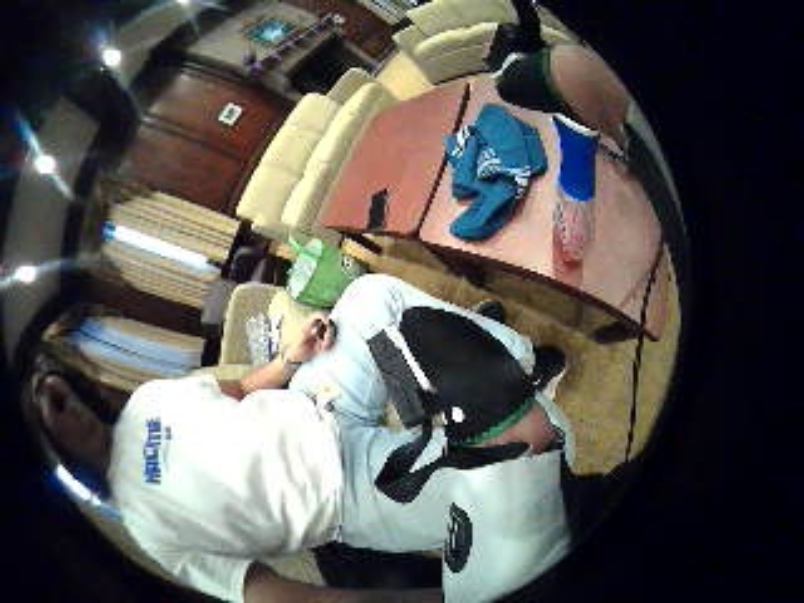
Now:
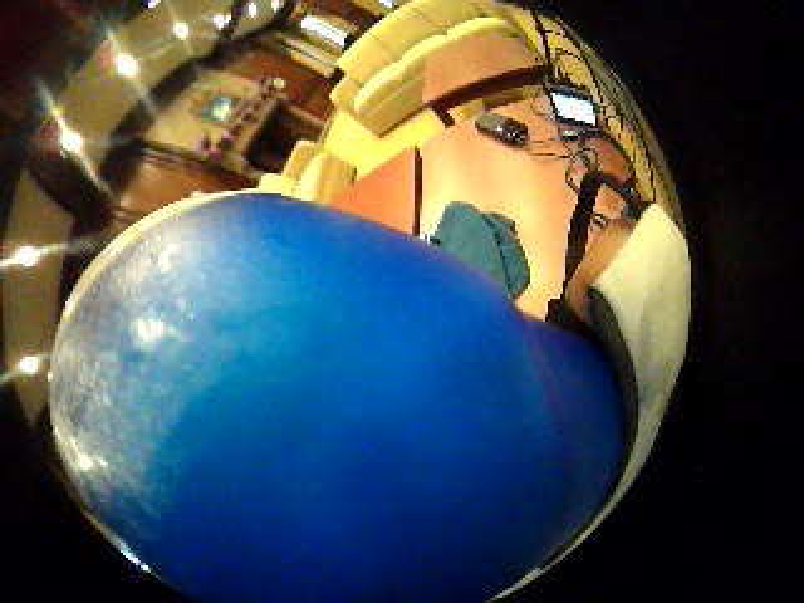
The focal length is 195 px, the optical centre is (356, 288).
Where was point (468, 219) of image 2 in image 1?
[499, 118]
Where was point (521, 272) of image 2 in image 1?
[540, 158]
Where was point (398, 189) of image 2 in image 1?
[445, 105]
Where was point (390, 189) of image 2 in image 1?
[438, 105]
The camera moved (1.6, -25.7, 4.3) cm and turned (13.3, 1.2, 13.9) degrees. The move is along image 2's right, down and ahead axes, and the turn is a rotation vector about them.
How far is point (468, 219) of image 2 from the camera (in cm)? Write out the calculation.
Match in image 1: (499, 118)
Lens distortion: too large to triangulate
Depth ≈ 32.9 cm
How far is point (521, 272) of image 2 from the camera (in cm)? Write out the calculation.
Match in image 1: (540, 158)
Lens distortion: too large to triangulate
Depth ≈ 27.6 cm
